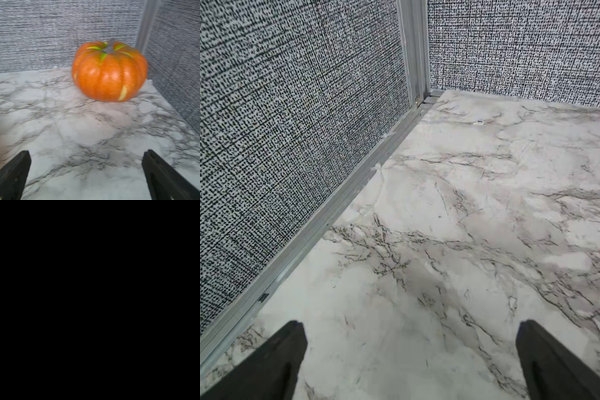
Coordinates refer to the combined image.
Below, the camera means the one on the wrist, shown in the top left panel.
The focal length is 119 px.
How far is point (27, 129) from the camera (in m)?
0.311
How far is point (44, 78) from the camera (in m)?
0.461
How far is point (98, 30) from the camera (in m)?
0.489
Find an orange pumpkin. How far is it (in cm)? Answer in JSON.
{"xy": [108, 73], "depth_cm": 28.9}
